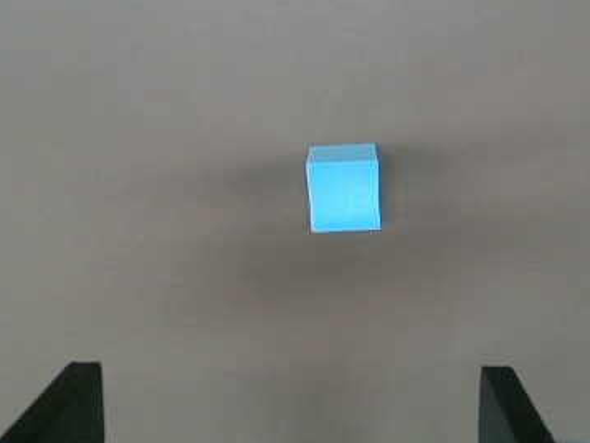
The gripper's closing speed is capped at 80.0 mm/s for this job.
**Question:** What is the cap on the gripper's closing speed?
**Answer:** The gripper's closing speed is capped at 80.0 mm/s.

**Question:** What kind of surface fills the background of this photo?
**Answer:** a plain, smooth grey surface

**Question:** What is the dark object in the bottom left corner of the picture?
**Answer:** a gripper finger

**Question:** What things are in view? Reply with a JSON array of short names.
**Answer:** ["blue block", "left gripper finger", "right gripper finger", "grey surface"]

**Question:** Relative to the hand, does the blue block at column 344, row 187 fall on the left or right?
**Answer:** Right.

